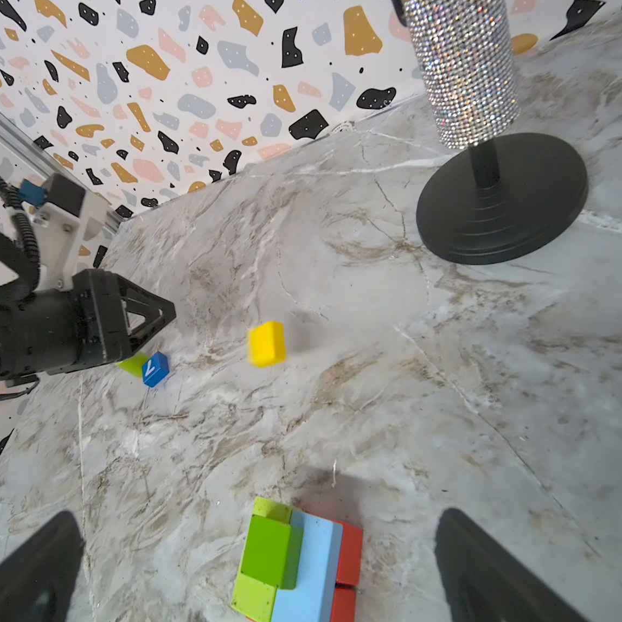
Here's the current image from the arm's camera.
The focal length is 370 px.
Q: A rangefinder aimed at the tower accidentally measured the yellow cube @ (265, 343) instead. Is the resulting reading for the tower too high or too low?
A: too high
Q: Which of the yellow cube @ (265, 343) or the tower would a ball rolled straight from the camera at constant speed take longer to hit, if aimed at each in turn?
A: the yellow cube
